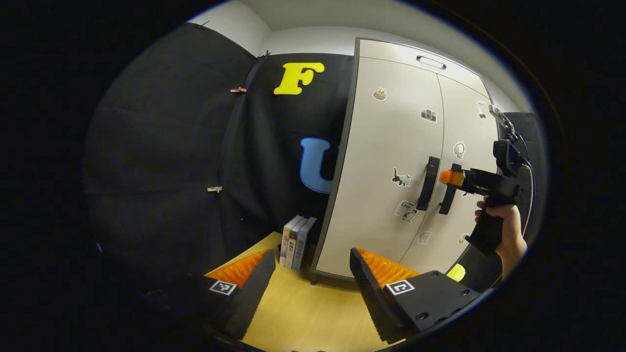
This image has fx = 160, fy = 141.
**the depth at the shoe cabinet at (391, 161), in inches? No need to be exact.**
About 14 inches from the camera.

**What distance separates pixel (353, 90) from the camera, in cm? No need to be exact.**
Estimated at 37 centimeters.

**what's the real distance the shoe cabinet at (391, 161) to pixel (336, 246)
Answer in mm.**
Close to 332 millimeters.

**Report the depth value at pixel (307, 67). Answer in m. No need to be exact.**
0.79 meters, roughly.

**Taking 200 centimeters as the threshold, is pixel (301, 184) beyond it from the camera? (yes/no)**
No.

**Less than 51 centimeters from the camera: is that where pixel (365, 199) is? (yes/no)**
Yes.

